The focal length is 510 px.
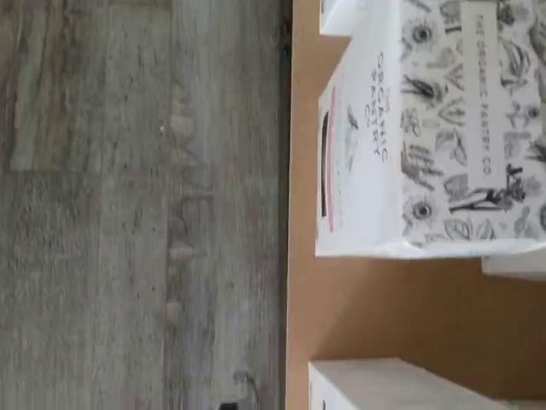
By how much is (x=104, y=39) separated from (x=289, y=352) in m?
0.302

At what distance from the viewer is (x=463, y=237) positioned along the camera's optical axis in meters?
0.193

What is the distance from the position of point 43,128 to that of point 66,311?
0.151m

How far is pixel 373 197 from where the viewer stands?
232mm

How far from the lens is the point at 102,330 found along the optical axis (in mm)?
416

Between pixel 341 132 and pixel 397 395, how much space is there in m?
0.141

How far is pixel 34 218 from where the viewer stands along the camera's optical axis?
16.47 inches

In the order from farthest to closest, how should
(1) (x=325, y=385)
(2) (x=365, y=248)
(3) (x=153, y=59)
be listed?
(3) (x=153, y=59), (1) (x=325, y=385), (2) (x=365, y=248)

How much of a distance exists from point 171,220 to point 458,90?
0.287 meters

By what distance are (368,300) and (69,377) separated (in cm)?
24.2

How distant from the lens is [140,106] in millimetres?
440

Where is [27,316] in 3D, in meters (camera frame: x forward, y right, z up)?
(0.410, -0.200, -0.080)

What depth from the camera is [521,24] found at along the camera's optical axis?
206 mm

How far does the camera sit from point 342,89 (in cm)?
29.6

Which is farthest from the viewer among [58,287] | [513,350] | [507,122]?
[58,287]

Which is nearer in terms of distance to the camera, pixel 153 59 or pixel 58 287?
pixel 58 287

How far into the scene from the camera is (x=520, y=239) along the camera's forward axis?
19.4 cm

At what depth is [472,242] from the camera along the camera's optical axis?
19.4 centimetres

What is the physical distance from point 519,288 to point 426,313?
73 mm

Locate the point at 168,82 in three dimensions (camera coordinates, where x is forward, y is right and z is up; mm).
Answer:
(446, -97, 114)

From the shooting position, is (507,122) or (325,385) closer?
(507,122)

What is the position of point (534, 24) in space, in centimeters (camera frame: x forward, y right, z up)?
(20.6, 10.1, 7.6)
